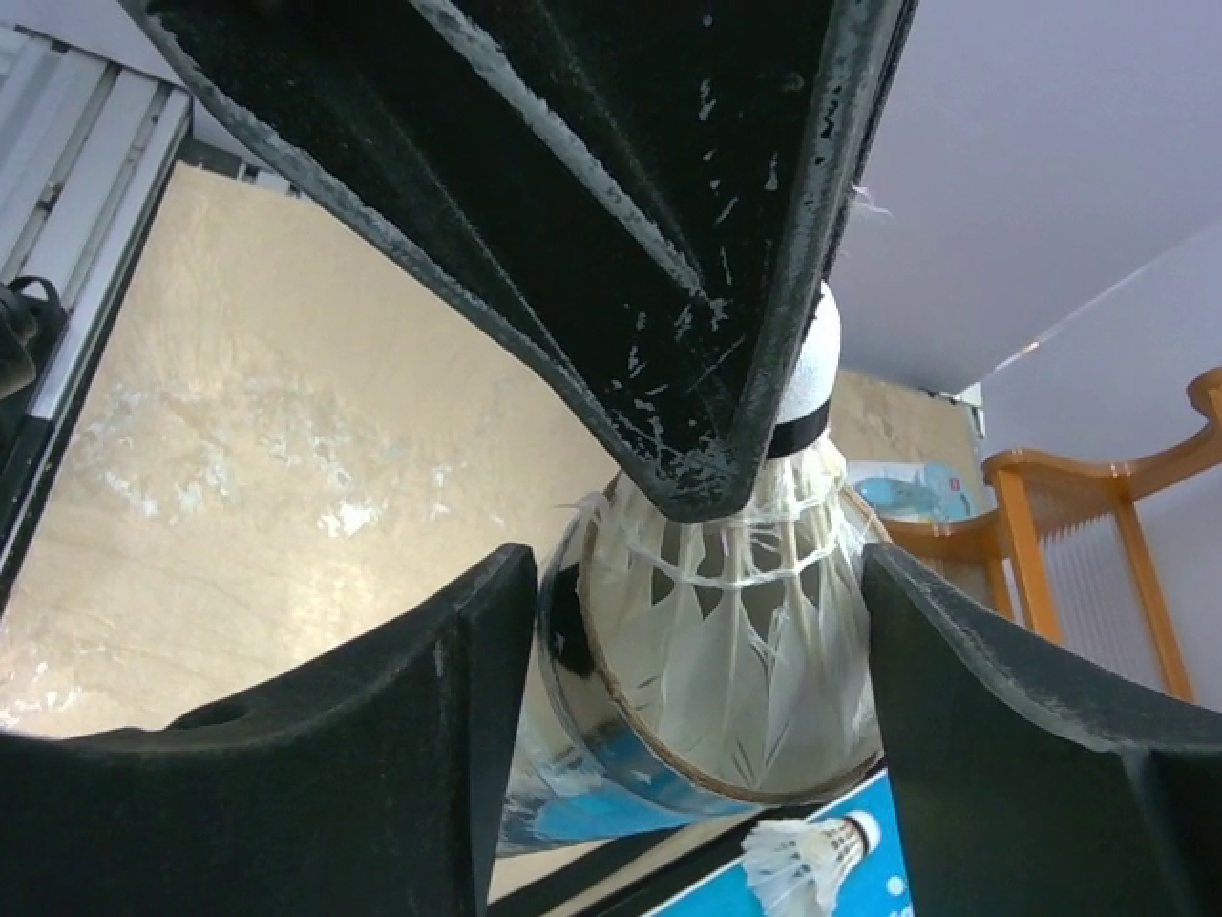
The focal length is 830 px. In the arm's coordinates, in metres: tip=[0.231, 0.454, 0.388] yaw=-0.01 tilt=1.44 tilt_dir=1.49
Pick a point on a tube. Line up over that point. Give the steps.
Tube: at (598, 767)
Spot straight below the gripper: (697, 556)
Offset right in the picture ≈ -0.008 m
Offset up in the picture ≈ -0.034 m
Picture right, in the arm's axes = (cos(yaw), sin(yaw)) = (cos(-0.01), sin(-0.01)) = (1.000, -0.010)
Picture up, in the arm's axes = (-sin(yaw), cos(yaw)) = (0.010, 1.000)
Move = offset right · picture right + offset up · picture up = -0.008 · (1.000, -0.010) + (-0.034) · (0.010, 1.000) = (-0.008, -0.034) m
Goal = tip + move = (0.231, 0.454) + (-0.008, -0.034) = (0.223, 0.420) m
Length of the move = √((-0.008)² + (-0.034)²) = 0.035 m
Lined up before the move (within 0.02 m)? 0.035 ≥ 0.02, so no
